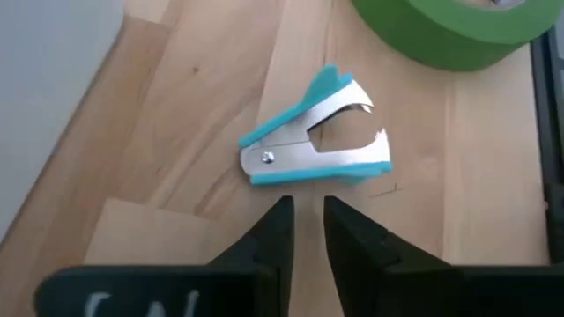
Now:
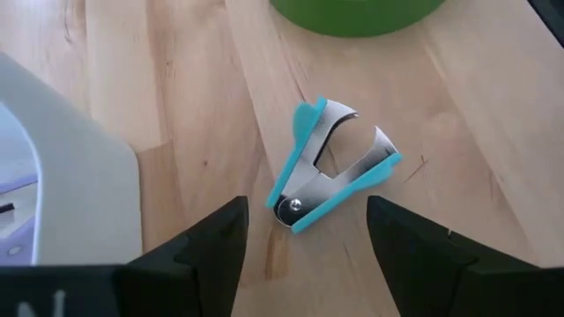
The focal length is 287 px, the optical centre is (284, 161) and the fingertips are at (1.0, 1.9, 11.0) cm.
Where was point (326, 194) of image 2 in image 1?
[304, 163]
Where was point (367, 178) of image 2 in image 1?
[351, 168]
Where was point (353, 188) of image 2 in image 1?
[333, 171]
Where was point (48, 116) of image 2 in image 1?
out of view
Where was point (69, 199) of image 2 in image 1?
out of view
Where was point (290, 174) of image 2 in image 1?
[280, 126]
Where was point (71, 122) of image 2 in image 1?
out of view
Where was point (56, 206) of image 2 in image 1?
out of view
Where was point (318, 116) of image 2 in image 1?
[338, 88]
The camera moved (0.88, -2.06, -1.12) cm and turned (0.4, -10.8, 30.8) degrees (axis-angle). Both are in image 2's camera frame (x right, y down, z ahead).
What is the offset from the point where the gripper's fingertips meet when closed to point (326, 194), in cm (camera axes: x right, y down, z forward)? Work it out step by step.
In image 1: (304, 163)
Lens distortion: small
Corrected for the turn = (304, 163) rotated by (-0.4, 10.8, -30.8) degrees = (356, 140)
Shift in y = 140 − 194 = -54 px
Pixels from centre = 140 − 161 = -21 px
Depth = (focal length × move down − pixels from centre × move ahead) ÷ shift = (287 × (-2.06) − (-21) × (-1.12)) ÷ (-54) = (-591.22 − 23.52) ÷ (-54) = -614.74 ÷ (-54) = 11.4 cm
Right of the camera = (x − centre x) × depth ÷ focal length = (326 − 284) × 11.4 ÷ 287 = 1.7 cm
Down from the camera = (y − centre y) × depth ÷ focal length = (194 − 161) × 11.4 ÷ 287 = 1.3 cm
Offset = (right, down, depth) − fingertips = (1.7, 1.3, 11.4) − (1.0, 1.9, 11.0) = (0.7, -0.6, 0.4) cm
Between the fingers? maybe
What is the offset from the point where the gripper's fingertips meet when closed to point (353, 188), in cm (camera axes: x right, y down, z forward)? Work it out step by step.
In image 1: (333, 171)
Lens distortion: small
Corrected for the turn = (333, 171) rotated by (-0.4, 10.8, -30.8) degrees = (387, 131)
Shift in y = 131 − 188 = -57 px
Pixels from centre = 131 − 161 = -30 px
Depth = (focal length × move down − pixels from centre × move ahead) ÷ shift = (287 × (-2.06) − (-30) × (-1.12)) ÷ (-57) = (-591.22 − 33.6) ÷ (-57) = -624.82 ÷ (-57) = 11.0 cm
Right of the camera = (x − centre x) × depth ÷ focal length = (353 − 284) × 11.0 ÷ 287 = 2.6 cm
Down from the camera = (y − centre y) × depth ÷ focal length = (188 − 161) × 11.0 ÷ 287 = 1.0 cm
Offset = (right, down, depth) − fingertips = (2.6, 1.0, 11.0) − (1.0, 1.9, 11.0) = (1.6, -0.9, 0.0) cm
Between the fingers? yes
